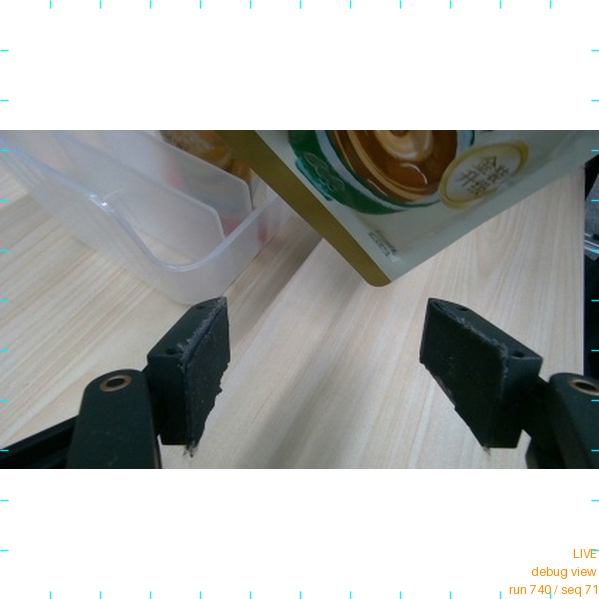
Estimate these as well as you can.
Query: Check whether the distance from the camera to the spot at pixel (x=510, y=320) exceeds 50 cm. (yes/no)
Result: No
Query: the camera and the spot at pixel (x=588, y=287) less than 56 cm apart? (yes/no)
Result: Yes
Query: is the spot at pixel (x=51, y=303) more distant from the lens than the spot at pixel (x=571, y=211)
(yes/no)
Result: No
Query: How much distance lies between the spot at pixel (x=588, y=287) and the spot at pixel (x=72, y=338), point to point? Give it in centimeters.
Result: About 42.1 cm apart.
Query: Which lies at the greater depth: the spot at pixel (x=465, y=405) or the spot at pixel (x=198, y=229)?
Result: That's the spot at pixel (x=198, y=229).
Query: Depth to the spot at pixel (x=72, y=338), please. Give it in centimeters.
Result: Estimated at 17.7 cm.
